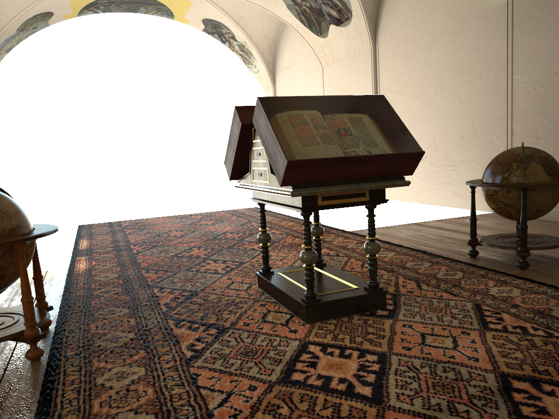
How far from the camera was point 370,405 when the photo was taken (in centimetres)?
278

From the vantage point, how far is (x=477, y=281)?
5.10m

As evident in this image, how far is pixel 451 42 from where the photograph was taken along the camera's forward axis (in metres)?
10.6

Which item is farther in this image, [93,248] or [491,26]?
[491,26]

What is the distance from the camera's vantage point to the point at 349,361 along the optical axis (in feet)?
11.0

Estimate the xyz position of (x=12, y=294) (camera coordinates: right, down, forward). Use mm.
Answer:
(-3209, 905, 5824)

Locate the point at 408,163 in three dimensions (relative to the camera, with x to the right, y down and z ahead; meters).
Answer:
(1.09, -0.47, 4.09)

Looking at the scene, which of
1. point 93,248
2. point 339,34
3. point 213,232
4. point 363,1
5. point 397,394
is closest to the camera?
point 397,394

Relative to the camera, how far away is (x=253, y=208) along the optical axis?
519 inches

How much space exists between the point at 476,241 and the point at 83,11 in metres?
17.9

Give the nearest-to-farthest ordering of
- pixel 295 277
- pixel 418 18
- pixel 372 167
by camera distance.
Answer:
1. pixel 372 167
2. pixel 295 277
3. pixel 418 18

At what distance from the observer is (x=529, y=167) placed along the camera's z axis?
5519 millimetres

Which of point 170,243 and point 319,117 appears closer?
point 319,117

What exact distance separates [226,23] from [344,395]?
18.4m

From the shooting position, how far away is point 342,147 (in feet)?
12.7

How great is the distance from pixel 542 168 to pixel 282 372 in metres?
4.05

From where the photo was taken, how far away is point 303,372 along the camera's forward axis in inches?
128

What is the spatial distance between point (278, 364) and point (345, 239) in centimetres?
468

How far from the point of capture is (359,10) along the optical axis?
509 inches

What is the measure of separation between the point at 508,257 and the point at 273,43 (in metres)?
15.8

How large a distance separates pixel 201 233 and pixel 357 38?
7837 mm

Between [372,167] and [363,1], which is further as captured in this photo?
[363,1]

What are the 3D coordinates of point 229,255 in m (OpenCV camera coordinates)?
(-0.74, 0.54, 7.19)
